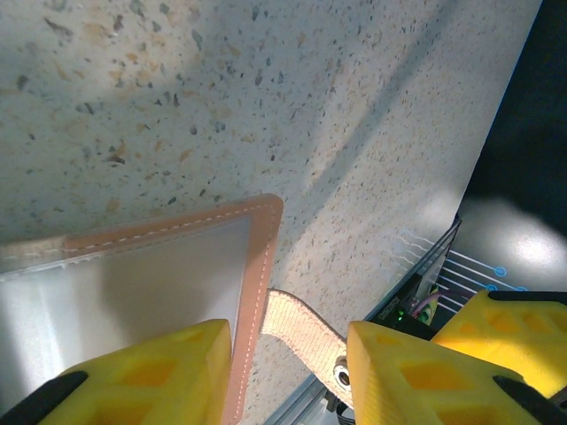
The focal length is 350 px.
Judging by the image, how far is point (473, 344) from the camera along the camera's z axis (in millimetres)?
114

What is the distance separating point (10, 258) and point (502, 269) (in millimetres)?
666

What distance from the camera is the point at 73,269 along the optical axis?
6.6cm

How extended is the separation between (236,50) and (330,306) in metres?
0.18

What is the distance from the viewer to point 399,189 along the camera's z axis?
24.6cm

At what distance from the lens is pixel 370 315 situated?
332mm

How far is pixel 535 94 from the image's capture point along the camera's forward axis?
48.6 cm

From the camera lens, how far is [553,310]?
4.95 inches

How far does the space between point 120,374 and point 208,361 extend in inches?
0.65

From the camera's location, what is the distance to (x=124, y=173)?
77mm

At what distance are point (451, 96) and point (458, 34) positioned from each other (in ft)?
0.17

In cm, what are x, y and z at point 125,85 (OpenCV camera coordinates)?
(-3.2, -2.6, 7.0)

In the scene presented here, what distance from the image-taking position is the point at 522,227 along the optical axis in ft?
1.77

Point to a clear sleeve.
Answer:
(133, 274)

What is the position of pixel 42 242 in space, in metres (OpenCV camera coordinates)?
(-0.046, 0.006, 0.065)

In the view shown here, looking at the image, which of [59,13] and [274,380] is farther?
[274,380]

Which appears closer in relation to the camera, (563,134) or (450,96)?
(450,96)

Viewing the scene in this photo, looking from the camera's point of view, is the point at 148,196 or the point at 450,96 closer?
the point at 148,196
